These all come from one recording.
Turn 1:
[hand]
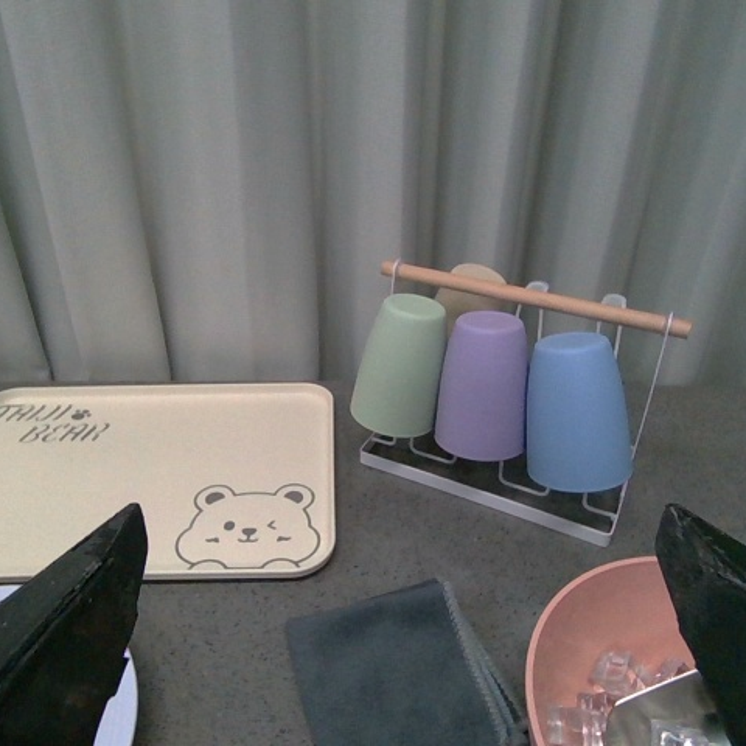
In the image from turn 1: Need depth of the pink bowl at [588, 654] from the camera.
~363 mm

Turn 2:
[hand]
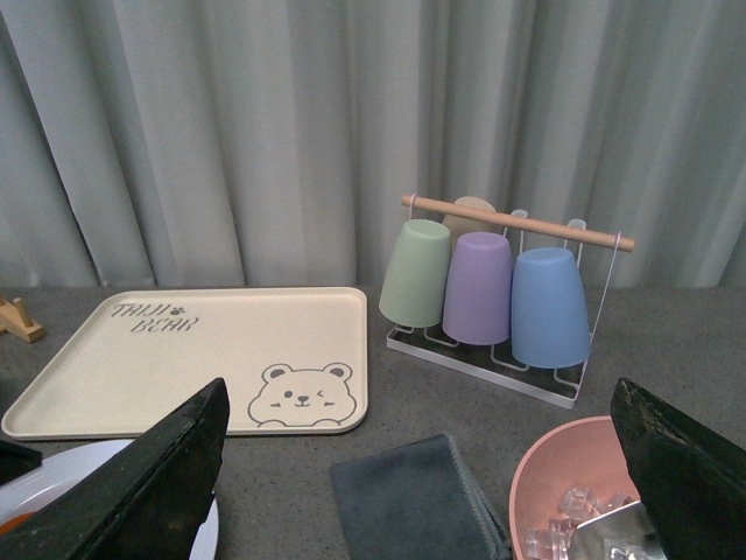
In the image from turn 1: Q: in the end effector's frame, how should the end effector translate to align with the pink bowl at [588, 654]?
right by 138 mm, down by 252 mm

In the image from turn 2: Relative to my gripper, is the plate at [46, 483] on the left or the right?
left

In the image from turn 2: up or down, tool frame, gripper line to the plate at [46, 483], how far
down by 277 mm

